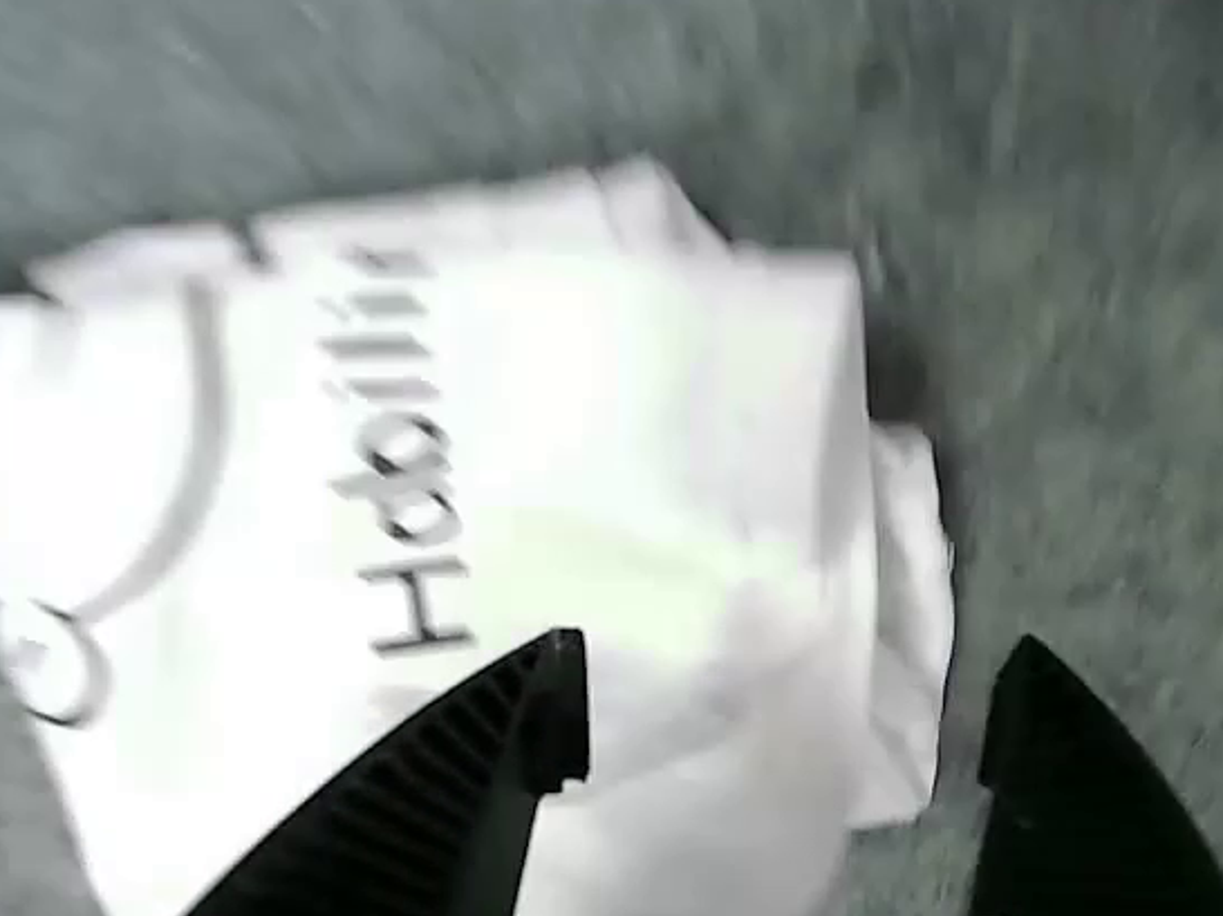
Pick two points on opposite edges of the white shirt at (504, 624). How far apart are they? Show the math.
True size ~ 18.6 cm
Endpoints: (15, 690), (950, 565)
Size in the image = sqrt((950 - 15)**2 + (690 - 565)**2) = 943 px
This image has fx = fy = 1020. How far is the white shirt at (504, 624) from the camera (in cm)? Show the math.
Distance from the camera = focal length * true size / size in the image = 1020 * 18.6 / 943 = 20.1 cm
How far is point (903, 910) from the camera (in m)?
0.232
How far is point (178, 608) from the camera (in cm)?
19.7
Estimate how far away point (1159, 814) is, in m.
0.096
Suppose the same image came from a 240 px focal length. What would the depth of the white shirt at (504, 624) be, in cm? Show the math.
Distance from the camera = focal length * true size / size in the image = 240 * 18.6 / 943 = 4.7 cm
